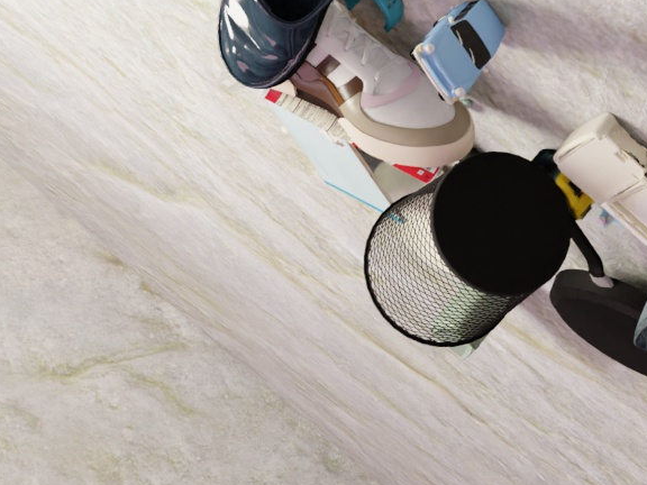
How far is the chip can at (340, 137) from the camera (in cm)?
115.1
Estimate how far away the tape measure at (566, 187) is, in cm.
108.1
